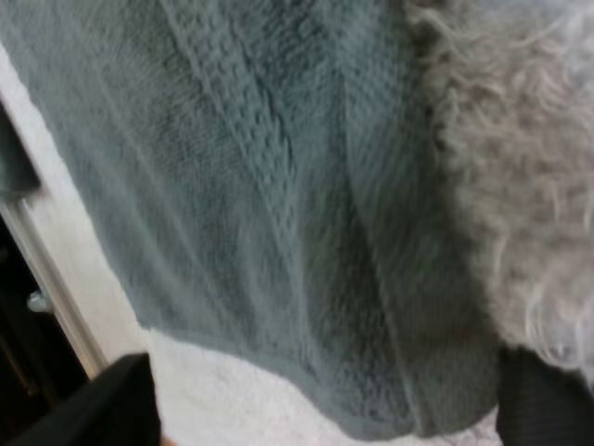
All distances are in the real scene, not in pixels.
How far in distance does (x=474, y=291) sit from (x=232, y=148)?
0.237ft

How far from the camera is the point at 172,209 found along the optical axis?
0.626 feet

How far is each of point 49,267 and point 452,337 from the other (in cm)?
55.9

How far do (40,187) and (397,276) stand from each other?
1.231 ft

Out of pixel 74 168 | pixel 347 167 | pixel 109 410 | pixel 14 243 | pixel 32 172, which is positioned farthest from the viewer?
pixel 14 243

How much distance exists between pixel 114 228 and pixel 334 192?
172 millimetres

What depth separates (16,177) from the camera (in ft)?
1.39

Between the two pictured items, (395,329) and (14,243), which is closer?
(395,329)

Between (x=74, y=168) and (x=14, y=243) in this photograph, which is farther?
(x=14, y=243)

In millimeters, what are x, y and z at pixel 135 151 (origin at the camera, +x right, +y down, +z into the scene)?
(-58, -28, 196)

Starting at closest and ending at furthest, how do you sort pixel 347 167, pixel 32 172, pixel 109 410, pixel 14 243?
pixel 109 410
pixel 347 167
pixel 32 172
pixel 14 243

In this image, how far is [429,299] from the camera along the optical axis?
116 mm

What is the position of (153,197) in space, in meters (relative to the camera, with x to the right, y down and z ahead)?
(-0.054, -0.012, 0.204)

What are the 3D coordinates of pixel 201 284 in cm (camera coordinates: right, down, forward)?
(-3.5, 1.8, 19.7)

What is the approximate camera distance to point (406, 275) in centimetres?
11.5

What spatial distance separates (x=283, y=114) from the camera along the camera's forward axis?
12.6 centimetres

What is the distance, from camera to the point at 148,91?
6.73 inches

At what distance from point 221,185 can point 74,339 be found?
1.766 ft

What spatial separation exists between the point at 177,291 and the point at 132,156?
0.06m

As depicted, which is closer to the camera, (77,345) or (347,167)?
(347,167)

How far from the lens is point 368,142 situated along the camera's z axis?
0.360ft

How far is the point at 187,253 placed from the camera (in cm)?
19.5

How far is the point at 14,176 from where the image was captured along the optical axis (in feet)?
1.39
